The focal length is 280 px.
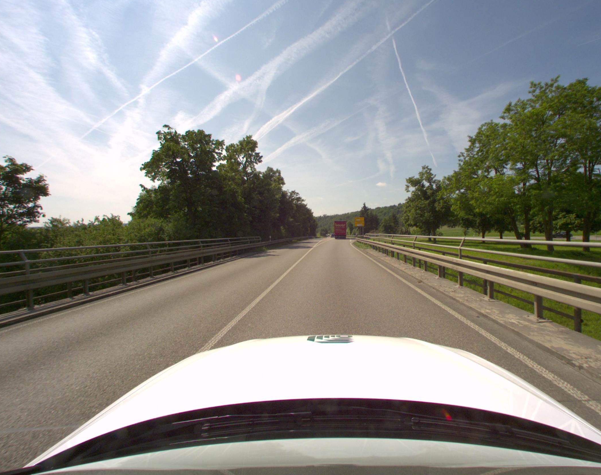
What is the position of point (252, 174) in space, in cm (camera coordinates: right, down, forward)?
(-566, -748, 3384)

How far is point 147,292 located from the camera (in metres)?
8.28

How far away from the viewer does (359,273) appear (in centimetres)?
1002

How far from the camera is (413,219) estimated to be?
41716 mm

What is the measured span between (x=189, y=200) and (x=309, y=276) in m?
17.7

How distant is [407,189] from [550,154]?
22168 mm

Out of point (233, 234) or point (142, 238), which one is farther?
point (233, 234)

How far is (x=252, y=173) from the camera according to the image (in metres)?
34.4

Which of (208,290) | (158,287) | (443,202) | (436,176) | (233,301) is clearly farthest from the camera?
(436,176)

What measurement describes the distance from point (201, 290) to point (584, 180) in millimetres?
30989

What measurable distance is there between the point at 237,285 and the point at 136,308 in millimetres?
2794

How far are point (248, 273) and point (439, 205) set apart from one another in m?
35.5

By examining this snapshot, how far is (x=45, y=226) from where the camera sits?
17.0 m

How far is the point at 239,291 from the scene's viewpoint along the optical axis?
7577mm

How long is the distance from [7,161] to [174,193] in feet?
30.8

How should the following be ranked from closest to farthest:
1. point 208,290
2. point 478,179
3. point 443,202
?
1. point 208,290
2. point 478,179
3. point 443,202

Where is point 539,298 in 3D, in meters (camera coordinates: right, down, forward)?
(3.79, 0.96, 4.08)

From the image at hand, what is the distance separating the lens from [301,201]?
71.4 m

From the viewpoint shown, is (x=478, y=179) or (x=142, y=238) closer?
(x=142, y=238)

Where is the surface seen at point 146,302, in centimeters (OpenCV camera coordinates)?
(-360, 150, 694)

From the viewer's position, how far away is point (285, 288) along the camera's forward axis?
7.72 metres

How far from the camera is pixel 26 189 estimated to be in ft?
53.9

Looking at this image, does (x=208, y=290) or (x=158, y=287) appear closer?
(x=208, y=290)
